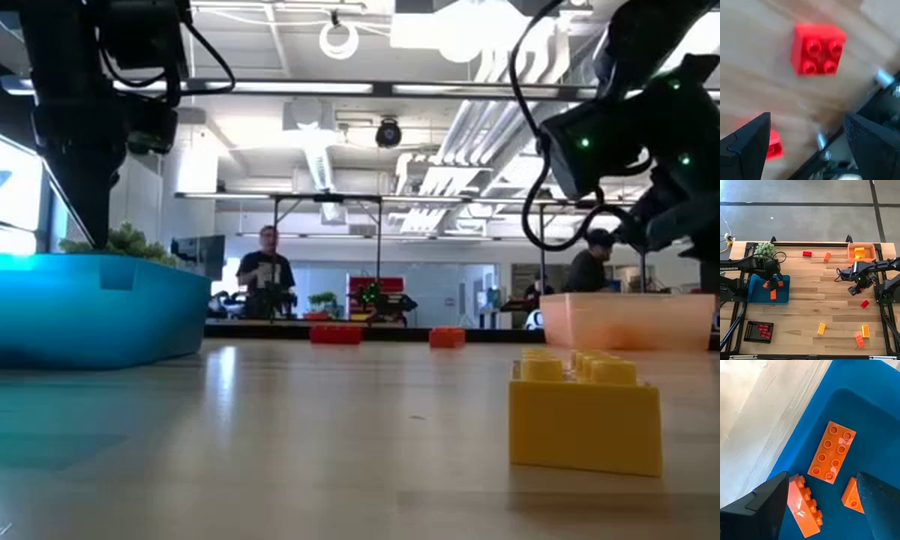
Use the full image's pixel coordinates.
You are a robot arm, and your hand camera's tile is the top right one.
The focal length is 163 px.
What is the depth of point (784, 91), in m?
0.157
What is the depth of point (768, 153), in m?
0.170
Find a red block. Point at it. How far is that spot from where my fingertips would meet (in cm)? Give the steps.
Where the fingertips would meet: pixel (809, 118), depth ≈ 10.9 cm
Red block: pixel (818, 49), depth ≈ 11.4 cm
Ahead = object depth - fingertip depth = 11.4 - 10.9 = 0.5 cm
Right of the fingertips ≈ 0.6 cm
Down from the fingertips ≈ -4.8 cm
Straight-line distance = √(ahead² + right² + down²) = √(0.5² + 0.6² + (-4.8)²) = 4.9 cm
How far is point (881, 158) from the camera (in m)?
0.068
